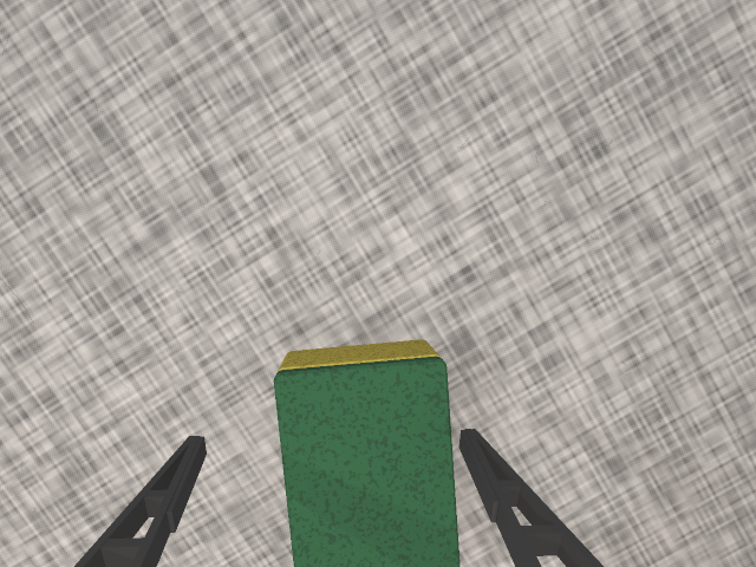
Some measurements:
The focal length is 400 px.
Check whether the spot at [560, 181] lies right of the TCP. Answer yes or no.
yes
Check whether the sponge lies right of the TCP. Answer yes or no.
yes
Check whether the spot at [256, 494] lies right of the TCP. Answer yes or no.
no
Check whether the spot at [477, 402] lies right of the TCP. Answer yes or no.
yes
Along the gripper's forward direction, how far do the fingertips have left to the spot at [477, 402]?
3.9 centimetres
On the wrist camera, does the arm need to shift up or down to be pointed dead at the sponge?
down
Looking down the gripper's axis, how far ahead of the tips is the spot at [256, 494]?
3.1 centimetres
